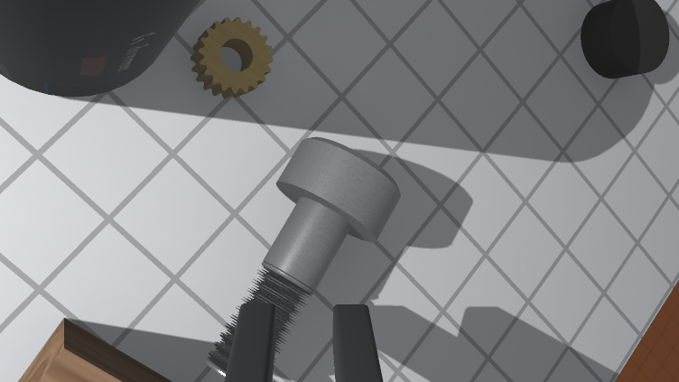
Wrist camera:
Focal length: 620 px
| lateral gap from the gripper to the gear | left by 0.8 in |
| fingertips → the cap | 7.4 in |
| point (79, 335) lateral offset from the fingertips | left by 2.6 in |
